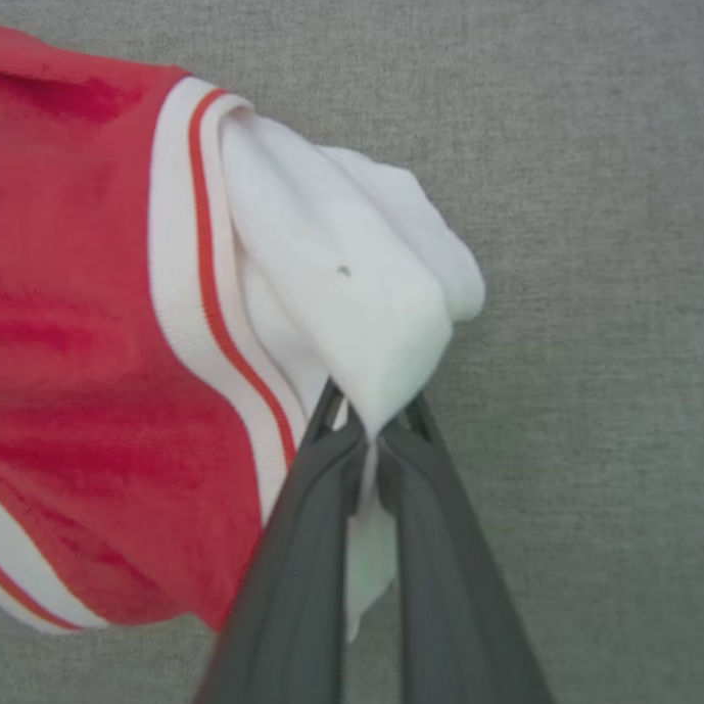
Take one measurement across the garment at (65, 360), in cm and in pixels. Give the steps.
Actual size ≈ 15.5 cm
Opposite edges: (20, 619), (118, 61)
Size in pixels = √((118 − 20)² + (619 − 61)²) = 567 px
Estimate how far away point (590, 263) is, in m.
0.14
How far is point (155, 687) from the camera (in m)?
0.15
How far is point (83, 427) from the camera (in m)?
0.12
